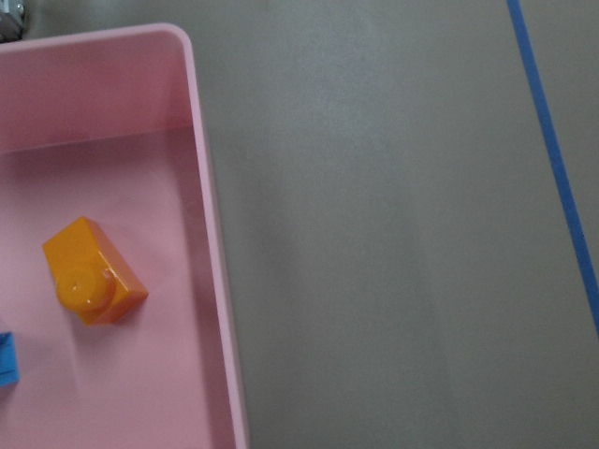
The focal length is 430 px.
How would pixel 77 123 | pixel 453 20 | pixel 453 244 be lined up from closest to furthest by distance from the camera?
1. pixel 77 123
2. pixel 453 244
3. pixel 453 20

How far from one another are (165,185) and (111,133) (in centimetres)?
5.3

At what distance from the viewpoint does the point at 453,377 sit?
11.47 inches

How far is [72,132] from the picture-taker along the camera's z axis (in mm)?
293

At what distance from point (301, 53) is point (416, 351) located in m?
0.232

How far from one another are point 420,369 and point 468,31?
259 mm

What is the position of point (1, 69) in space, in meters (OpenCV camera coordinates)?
(-0.153, -0.079, 0.220)

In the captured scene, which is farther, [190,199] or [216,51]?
[216,51]

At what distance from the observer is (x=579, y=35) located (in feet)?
1.126

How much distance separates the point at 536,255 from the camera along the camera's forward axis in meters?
0.309

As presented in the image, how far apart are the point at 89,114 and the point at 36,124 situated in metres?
0.036

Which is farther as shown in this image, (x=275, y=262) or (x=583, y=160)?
(x=583, y=160)

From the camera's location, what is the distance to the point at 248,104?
320 millimetres

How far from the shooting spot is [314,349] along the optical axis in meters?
0.290

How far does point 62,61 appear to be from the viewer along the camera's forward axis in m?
0.222

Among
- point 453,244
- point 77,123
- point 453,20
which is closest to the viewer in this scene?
point 77,123

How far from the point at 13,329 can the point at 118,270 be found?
0.294 ft

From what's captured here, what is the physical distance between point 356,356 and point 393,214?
102mm

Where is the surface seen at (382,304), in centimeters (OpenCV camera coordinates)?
(5.6, 5.6, 29.8)

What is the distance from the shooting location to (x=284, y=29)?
332 mm

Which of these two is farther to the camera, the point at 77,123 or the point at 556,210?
the point at 556,210

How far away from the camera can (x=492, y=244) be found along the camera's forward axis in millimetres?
309

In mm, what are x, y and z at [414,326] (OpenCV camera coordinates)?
(78, 71, 296)
